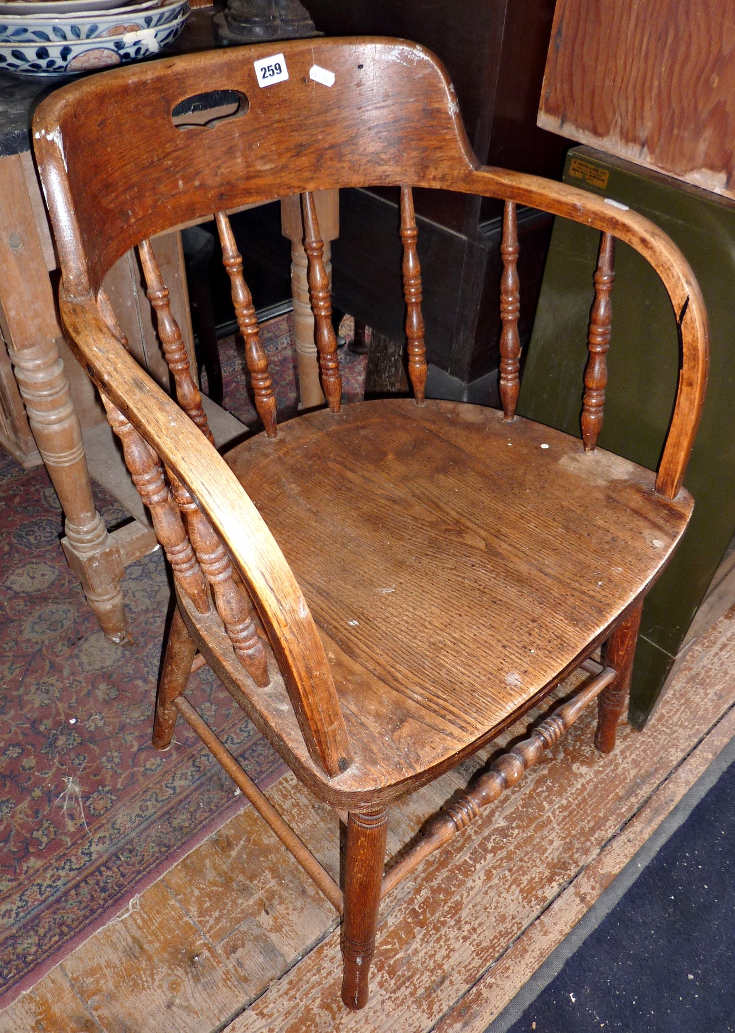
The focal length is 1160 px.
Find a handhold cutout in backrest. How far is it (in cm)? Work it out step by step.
Pixel: (210, 108)
Edge pixels: (171, 118), (248, 100)
Size in the image = sqrt((248 - 171)^2 + (118 - 100)^2) = 79 px
Physical size ≈ 9.2 cm
Depth = focal length * physical size / size in the image = 1160 * 9.2 / 79 = 135.1 cm
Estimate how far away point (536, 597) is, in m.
1.163
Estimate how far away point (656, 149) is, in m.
1.241
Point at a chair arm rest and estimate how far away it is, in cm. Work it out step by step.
Pixel: (229, 526)
Edge pixels: (60, 290), (349, 765)
Size in the image = sqrt((349 - 60)^2 + (765 - 290)^2) = 556 px
Physical size ≈ 44.3 cm
Depth = focal length * physical size / size in the image = 1160 * 44.3 / 556 = 92.4 cm
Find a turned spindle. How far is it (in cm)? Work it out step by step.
Pixel: (497, 780)
Edge pixels: (382, 889), (615, 670)
Size in the image = sqrt((615 - 382)^2 + (889 - 670)^2) = 320 px
Physical size ≈ 33.6 cm
Depth = focal length * physical size / size in the image = 1160 * 33.6 / 320 = 121.8 cm
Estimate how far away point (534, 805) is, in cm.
151.7
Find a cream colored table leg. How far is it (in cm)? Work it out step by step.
Pixel: (301, 285)
Edge pixels: (304, 407), (318, 190)
Size in the image = sqrt((318 - 304)^2 + (407 - 190)^2) = 217 px
Physical size ≈ 34.1 cm
Depth = focal length * physical size / size in the image = 1160 * 34.1 / 217 = 182.3 cm
